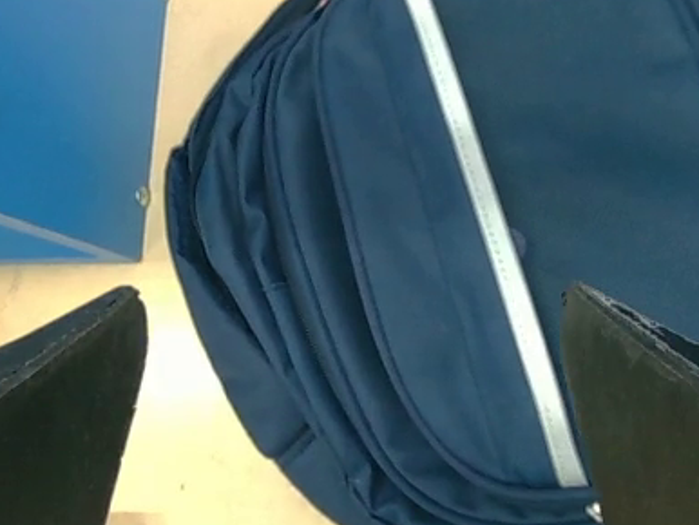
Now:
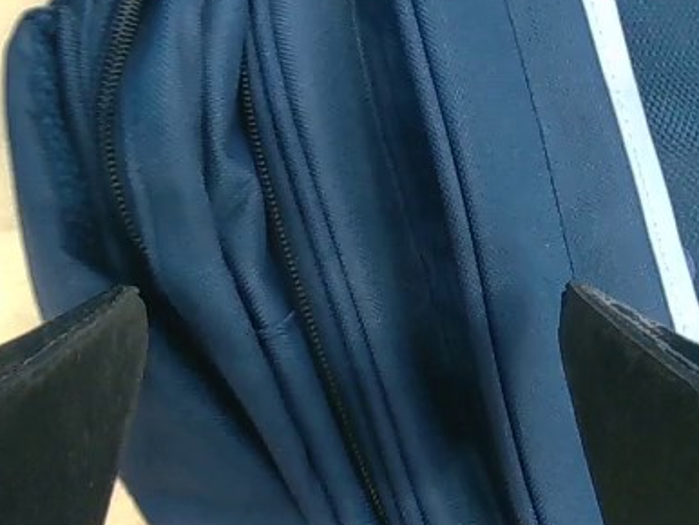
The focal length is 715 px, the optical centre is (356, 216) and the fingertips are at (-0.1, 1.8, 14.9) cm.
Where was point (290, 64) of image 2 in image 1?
[278, 155]
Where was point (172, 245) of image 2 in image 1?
[217, 248]
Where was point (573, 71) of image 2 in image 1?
[429, 130]
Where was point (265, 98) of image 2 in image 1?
[268, 174]
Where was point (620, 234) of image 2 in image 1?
[459, 222]
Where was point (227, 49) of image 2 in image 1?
[248, 152]
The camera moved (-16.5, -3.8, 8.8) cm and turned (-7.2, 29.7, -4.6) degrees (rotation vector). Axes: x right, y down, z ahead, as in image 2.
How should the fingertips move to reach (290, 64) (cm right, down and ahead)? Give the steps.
Same point in image 1: (278, 155)
Lens distortion: small
Without the rotation = (278, 155) rotated by (7.2, -29.7, 4.6) degrees = (-158, 11)
Shift in x = -158 − 290 = -448 px
Pixels from centre = -158 − 356 = -514 px
Depth = (focal length × move right − pixels from centre × move ahead) ÷ shift = (715 × (-16.5) − (-514) × 8.8) ÷ (-448) = (-11797.5 − (-4523.2)) ÷ (-448) = -7274.3 ÷ (-448) = 16.2 cm
Right of the camera = (x − centre x) × depth ÷ focal length = (290 − 356) × 16.2 ÷ 715 = -1.5 cm
Down from the camera = (y − centre y) × depth ÷ focal length = (64 − 216) × 16.2 ÷ 715 = -3.4 cm
Offset = (right, down, depth) − fingertips = (-1.5, -3.4, 16.2) − (-0.1, 1.8, 14.9) = (-1.4, -5.2, 1.3) cm
Between the fingers? no
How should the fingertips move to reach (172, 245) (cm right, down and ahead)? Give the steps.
Same point in image 1: (217, 248)
Lens distortion: small
Without the rotation = (217, 248) rotated by (7.2, -29.7, 4.6) degrees = (-260, 119)
Shift in x = -260 − 172 = -432 px
Pixels from centre = -260 − 356 = -616 px
Depth = (focal length × move right − pixels from centre × move ahead) ÷ shift = (715 × (-16.5) − (-616) × 8.8) ÷ (-432) = (-11797.5 − (-5420.8)) ÷ (-432) = -6376.7 ÷ (-432) = 14.8 cm
Right of the camera = (x − centre x) × depth ÷ focal length = (172 − 356) × 14.8 ÷ 715 = -3.8 cm
Down from the camera = (y − centre y) × depth ÷ focal length = (245 − 216) × 14.8 ÷ 715 = 0.6 cm
Offset = (right, down, depth) − fingertips = (-3.8, 0.6, 14.8) − (-0.1, 1.8, 14.9) = (-3.7, -1.2, -0.1) cm
Between the fingers? maybe
